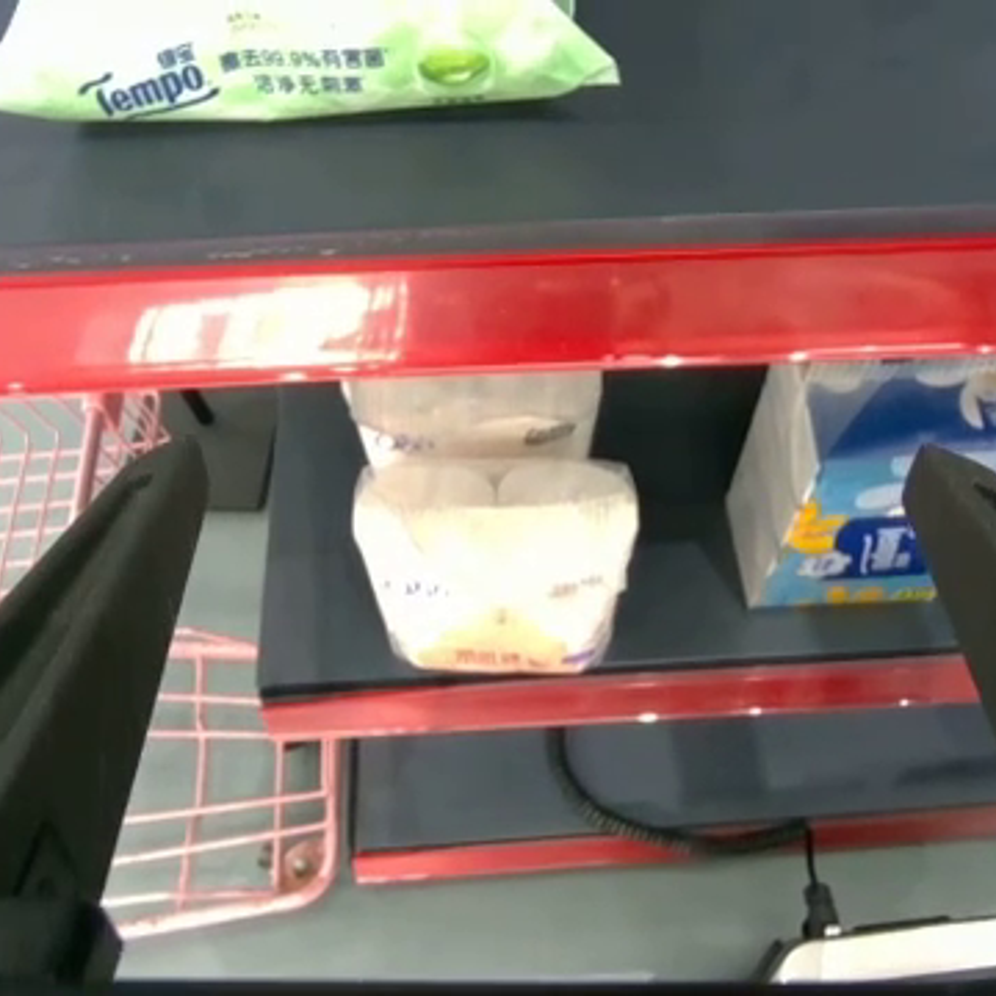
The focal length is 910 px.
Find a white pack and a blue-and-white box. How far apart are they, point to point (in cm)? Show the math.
White pack: pixel (499, 538), depth: about 51.4 cm
Blue-and-white box: pixel (847, 416), depth: about 48.9 cm
Offset in the image plane: about 20.1 cm
Depth offset = 51.4 - 48.9 = 2.5 cm
Total distance = sqrt(offset in the image plane^2 + depth offset^2) = sqrt(20.1^2 + 2.5^2) = 20.3 cm
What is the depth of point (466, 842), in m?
0.996
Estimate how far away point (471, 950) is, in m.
1.033
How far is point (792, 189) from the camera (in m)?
0.273
